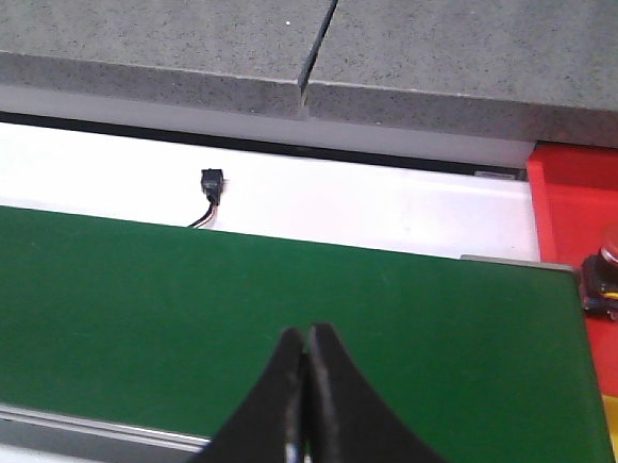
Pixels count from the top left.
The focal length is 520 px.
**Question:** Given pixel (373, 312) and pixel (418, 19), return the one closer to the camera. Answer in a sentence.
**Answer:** The closer one is pixel (373, 312).

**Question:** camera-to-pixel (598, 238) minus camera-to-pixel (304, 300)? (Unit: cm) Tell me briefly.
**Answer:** Roughly 11.9 cm farther from the camera.

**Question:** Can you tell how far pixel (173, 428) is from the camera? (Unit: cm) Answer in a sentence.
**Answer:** Pixel (173, 428) sits about 29.4 cm away.

